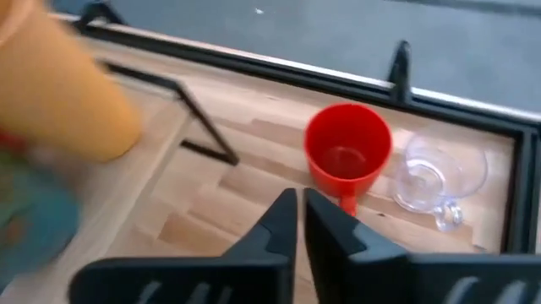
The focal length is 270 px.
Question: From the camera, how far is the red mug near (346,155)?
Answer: Seen from the camera, the red mug near (346,155) lies at a depth of 0.356 m.

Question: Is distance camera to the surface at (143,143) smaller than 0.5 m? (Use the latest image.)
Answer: yep

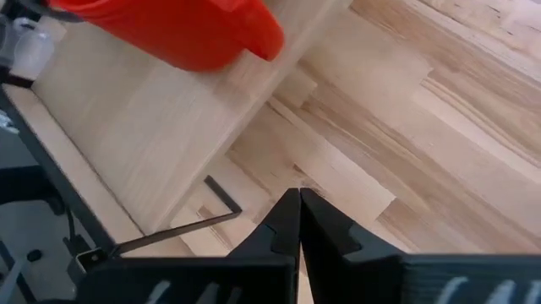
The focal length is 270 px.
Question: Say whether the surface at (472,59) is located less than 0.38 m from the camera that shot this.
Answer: yep

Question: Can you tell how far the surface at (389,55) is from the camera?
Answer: The surface at (389,55) sits 0.295 m from the camera.

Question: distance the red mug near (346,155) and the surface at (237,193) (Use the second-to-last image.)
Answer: As the crow flies, the red mug near (346,155) to the surface at (237,193) is 0.152 m.

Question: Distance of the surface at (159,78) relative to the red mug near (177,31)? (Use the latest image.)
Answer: Going straight from the red mug near (177,31) to the surface at (159,78) covers 0.089 m.

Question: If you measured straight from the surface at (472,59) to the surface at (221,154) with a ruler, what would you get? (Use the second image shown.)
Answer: The real-world distance between the surface at (472,59) and the surface at (221,154) is approximately 0.262 m.

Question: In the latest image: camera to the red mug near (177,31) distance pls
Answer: Looking through the camera, the red mug near (177,31) is about 0.130 m away.

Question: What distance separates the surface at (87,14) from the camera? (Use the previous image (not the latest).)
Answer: Relative to the camera, the surface at (87,14) sits at a depth of 0.533 m.

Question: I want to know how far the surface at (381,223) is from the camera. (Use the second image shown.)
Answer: Measured from the camera, the surface at (381,223) is 0.284 m away.

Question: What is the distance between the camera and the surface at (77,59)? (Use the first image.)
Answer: The distance from the camera to the surface at (77,59) is 0.171 m.

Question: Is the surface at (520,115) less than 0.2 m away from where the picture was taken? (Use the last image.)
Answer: nope

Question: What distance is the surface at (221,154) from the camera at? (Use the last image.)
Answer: Seen from the camera, the surface at (221,154) lies at a depth of 0.196 m.

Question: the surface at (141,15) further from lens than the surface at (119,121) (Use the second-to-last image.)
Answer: yep

